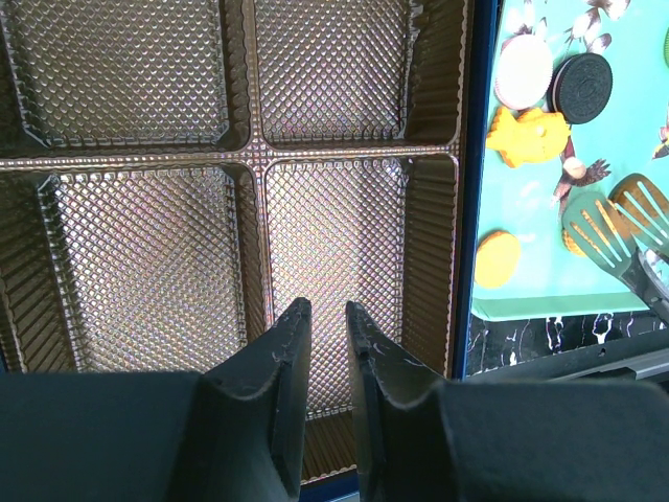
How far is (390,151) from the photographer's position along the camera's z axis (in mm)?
189

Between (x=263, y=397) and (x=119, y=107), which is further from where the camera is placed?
(x=119, y=107)

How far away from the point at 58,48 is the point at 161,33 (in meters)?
0.043

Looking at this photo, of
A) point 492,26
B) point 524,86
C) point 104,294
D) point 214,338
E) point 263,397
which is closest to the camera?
point 263,397

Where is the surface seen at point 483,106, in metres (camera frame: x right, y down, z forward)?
(0.068, -0.069, 0.187)

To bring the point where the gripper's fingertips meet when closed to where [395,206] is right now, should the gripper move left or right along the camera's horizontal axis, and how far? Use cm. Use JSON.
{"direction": "right", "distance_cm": 3.8}

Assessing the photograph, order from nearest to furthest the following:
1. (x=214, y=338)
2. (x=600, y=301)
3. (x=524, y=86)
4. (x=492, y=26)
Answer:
(x=492, y=26), (x=214, y=338), (x=524, y=86), (x=600, y=301)

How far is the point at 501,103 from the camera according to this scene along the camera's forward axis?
0.265 meters

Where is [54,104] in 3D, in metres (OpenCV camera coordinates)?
(-0.125, -0.067, 0.179)

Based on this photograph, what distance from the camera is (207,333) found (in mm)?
230

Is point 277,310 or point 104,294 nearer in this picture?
point 104,294

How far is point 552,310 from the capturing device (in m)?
0.327

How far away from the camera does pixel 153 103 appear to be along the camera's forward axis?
0.191 m

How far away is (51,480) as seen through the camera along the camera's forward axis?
2.9 centimetres

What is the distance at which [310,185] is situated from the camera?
0.227m

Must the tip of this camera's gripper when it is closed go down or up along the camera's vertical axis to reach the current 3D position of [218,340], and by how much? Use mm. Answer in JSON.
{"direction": "down", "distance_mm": 30}

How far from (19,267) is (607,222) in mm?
372

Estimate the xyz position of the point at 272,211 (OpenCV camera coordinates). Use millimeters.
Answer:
(-35, -23, 222)

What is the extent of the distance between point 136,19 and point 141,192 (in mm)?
78

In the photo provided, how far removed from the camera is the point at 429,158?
0.700ft

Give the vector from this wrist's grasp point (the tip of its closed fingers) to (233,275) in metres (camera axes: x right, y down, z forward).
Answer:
(-0.055, -0.008, 0.077)

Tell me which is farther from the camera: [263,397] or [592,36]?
[592,36]

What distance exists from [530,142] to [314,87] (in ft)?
0.492

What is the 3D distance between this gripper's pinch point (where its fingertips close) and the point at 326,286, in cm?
9.8

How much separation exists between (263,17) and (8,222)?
5.71 inches

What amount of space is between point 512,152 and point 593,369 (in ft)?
0.892

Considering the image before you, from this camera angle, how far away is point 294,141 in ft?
0.714
